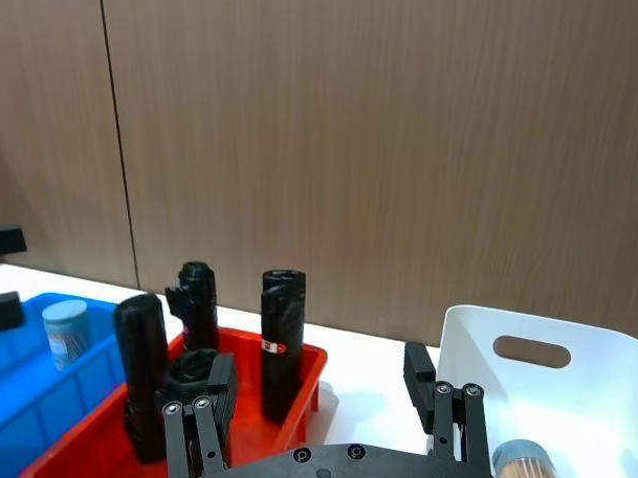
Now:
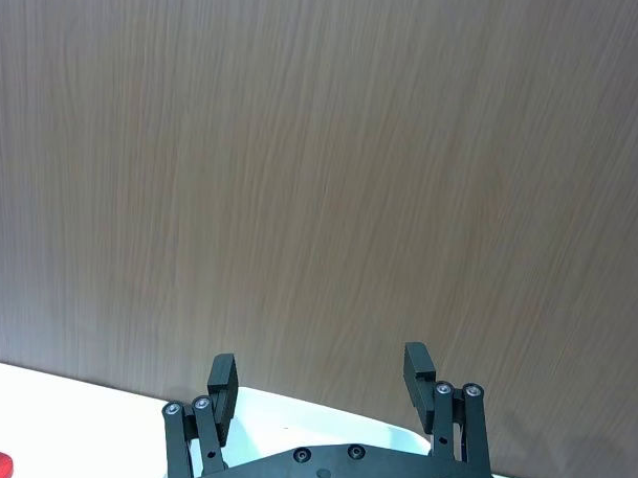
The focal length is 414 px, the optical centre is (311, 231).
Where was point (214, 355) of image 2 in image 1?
[425, 296]
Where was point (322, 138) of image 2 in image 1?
[508, 114]
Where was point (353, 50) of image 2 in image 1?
[530, 44]
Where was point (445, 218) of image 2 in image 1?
[621, 161]
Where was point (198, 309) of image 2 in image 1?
[412, 260]
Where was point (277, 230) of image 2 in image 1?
[474, 190]
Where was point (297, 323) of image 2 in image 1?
[494, 264]
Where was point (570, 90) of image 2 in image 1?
out of view
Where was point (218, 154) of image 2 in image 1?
[426, 139]
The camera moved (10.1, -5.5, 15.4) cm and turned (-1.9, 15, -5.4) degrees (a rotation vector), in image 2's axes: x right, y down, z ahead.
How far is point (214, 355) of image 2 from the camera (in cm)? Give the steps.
Match in image 1: (425, 296)
Lens distortion: small
With the camera's turn undone = (425, 296) rotated by (1.9, -15, 5.4) degrees = (308, 285)
Parallax in x = 308 - 214 = 94 px
Pixels from centre = 308 - 311 = -3 px
Depth = (focal length * move right - pixels from centre * move ahead) / parallax = (414 * 10.1 - (-3) * 15.4) / 94 = (4181.4 - (-46.2)) / 94 = 4227.6 / 94 = 45.0 cm
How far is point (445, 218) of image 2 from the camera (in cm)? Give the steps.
Match in image 1: (621, 161)
Lens distortion: small
With the camera's turn undone = (621, 161) rotated by (1.9, -15, 5.4) degrees = (483, 178)
Parallax in y = 178 - 218 = -40 px
Pixels from centre = 178 - 231 = -53 px
Depth = (focal length * move down - pixels from centre * move ahead) / parallax = (414 * (-5.5) - (-53) * 15.4) / (-40) = (-2277 - (-816.2)) / (-40) = -1460.8 / (-40) = 36.5 cm
